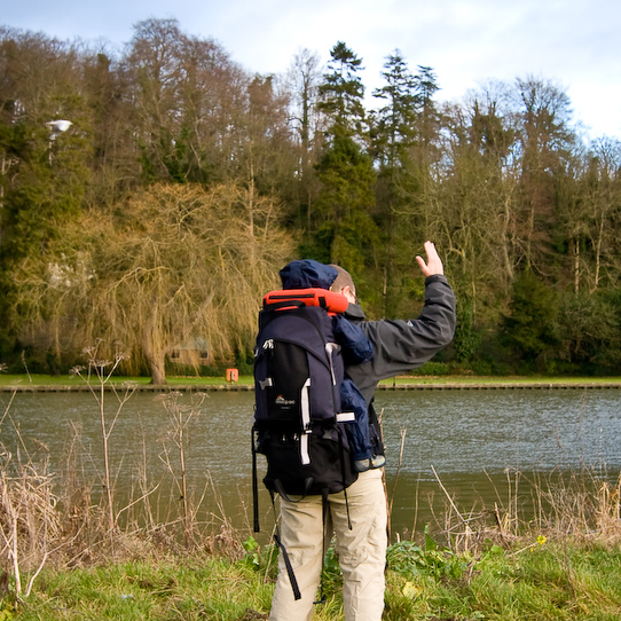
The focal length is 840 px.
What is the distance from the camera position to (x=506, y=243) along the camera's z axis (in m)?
35.2

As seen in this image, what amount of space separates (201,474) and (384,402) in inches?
512

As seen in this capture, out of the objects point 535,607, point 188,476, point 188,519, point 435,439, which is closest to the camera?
point 535,607

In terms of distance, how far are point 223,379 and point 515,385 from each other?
10.2m

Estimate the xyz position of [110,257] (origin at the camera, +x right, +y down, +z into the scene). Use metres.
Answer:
(-6.20, -1.65, 26.19)

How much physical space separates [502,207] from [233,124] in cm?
1251

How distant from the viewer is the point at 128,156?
37.4 metres

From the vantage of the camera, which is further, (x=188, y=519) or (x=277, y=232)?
(x=277, y=232)

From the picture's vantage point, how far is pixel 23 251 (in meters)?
32.1

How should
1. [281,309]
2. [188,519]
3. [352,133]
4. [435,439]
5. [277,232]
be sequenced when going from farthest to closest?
1. [352,133]
2. [277,232]
3. [435,439]
4. [188,519]
5. [281,309]

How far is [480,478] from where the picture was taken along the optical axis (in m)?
11.8

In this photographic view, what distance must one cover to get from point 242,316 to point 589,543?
69.7 ft

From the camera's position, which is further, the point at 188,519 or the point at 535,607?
the point at 188,519

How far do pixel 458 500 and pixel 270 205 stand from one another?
22.9 meters

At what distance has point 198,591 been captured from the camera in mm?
3921

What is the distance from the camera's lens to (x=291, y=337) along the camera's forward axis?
2726mm

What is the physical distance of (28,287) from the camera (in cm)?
2771

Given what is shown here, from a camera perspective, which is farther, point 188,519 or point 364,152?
point 364,152

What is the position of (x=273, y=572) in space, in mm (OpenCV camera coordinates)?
(-195, 1374, 4354)

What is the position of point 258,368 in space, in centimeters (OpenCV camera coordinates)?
(-17, 19, 281)

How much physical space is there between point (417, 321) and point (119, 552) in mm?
3428

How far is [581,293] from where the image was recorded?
3417cm

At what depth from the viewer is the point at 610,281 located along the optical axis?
116 ft
